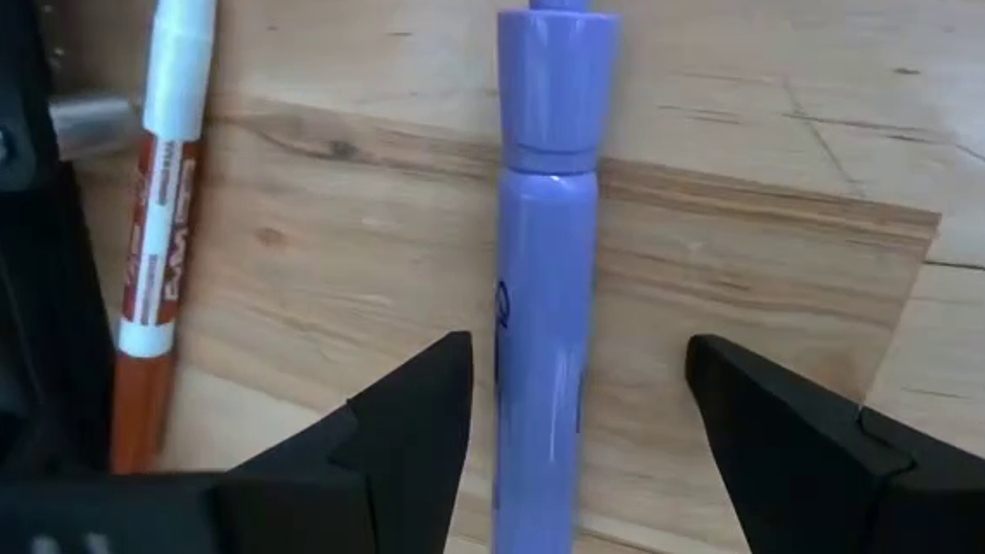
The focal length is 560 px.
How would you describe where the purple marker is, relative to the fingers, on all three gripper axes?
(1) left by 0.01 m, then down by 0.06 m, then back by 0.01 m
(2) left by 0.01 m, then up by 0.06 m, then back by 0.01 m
2
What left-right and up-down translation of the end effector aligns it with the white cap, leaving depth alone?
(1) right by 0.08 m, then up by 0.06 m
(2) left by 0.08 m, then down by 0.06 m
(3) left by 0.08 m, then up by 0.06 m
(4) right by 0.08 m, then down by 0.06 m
3
